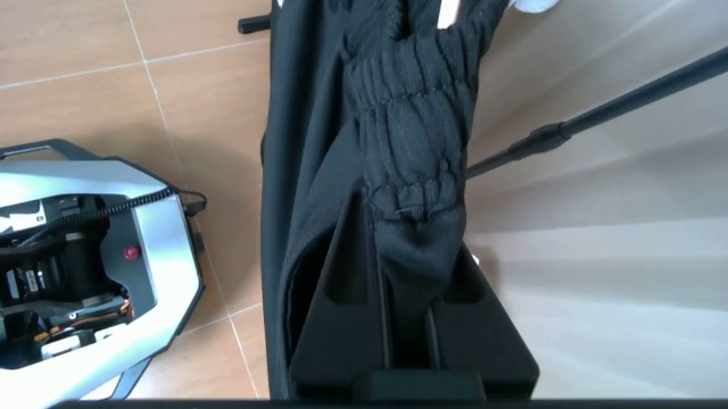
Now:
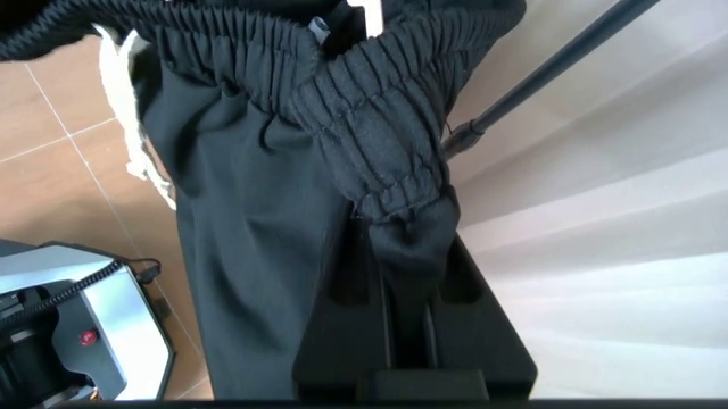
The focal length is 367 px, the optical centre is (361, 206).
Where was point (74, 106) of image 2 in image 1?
[154, 34]
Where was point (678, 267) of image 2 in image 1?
out of view
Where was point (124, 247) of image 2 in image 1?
[175, 176]
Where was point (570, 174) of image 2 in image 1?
[638, 201]
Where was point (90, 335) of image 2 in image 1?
[133, 251]
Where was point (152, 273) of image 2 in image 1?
[198, 207]
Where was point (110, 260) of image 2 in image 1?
[164, 186]
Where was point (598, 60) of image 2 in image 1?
[710, 85]
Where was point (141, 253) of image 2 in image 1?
[188, 186]
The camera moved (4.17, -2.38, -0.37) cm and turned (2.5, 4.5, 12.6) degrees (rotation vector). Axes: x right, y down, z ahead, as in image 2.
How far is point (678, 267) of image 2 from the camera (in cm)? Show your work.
In image 1: out of view, so can't triangulate
Estimated depth: about 69.6 cm
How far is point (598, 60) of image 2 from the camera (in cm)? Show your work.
In image 1: (710, 85)
Lens distortion: small
Corrected for the turn = (710, 85) rotated by (-2.5, -4.5, -12.6) degrees = (625, 45)
Disparity in x = 625 - 598 = 27 px
Pixels from centre = 625 - 361 = 264 px
Depth = (focal length * move right - pixels from centre * move ahead) / disparity = (367 * 4.17 - 264 * (-0.37)) / 27 = (1530.39 - (-97.68)) / 27 = 1628.07 / 27 = 60.3 cm
